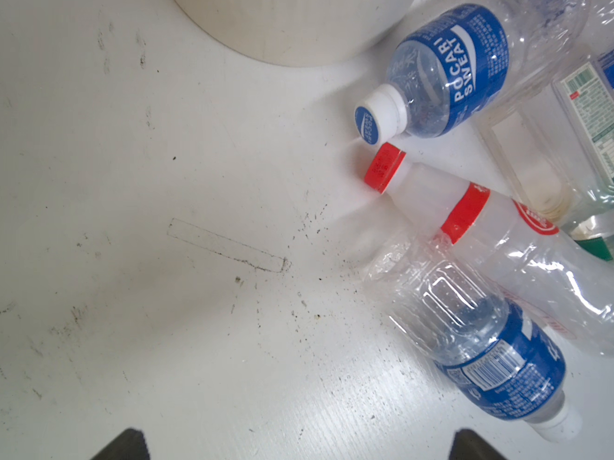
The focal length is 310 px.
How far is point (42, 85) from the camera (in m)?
0.210
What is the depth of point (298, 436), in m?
0.221
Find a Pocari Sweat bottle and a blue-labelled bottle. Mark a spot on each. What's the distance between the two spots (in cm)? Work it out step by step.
Pocari Sweat bottle: pixel (491, 49), depth: about 18.2 cm
Blue-labelled bottle: pixel (482, 341), depth: about 17.9 cm
Offset in the image plane: about 16.0 cm
Depth offset = 18.2 - 17.9 = 0.3 cm
Distance = sqrt(offset in the image plane^2 + depth offset^2) = sqrt(16.0^2 + 0.3^2) = 16.0 cm
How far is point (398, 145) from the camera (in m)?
0.238
